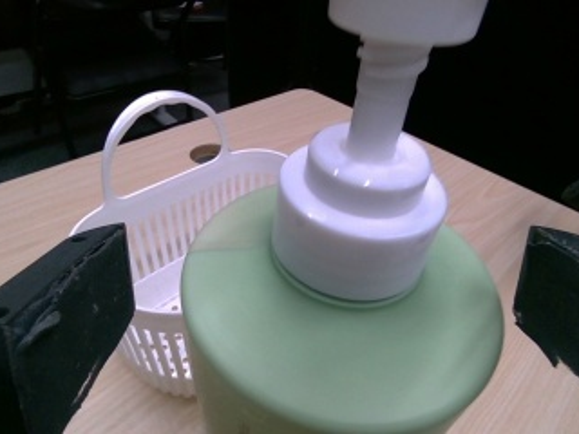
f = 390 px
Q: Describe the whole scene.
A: A green container with a white pump top stands close to the camera on a light wood-look table, between two dark gripper fingers. Behind it is a white plastic item with a looped handle and slotted sides. The background beyond the table is dark.
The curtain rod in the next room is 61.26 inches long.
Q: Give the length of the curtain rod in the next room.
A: The curtain rod in the next room is 61.26 inches long.
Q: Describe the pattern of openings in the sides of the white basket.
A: Rows of narrow vertical slots
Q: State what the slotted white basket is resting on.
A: The slotted white basket is resting on a light wood-look table.
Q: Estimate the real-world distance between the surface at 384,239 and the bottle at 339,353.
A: 25 millimetres
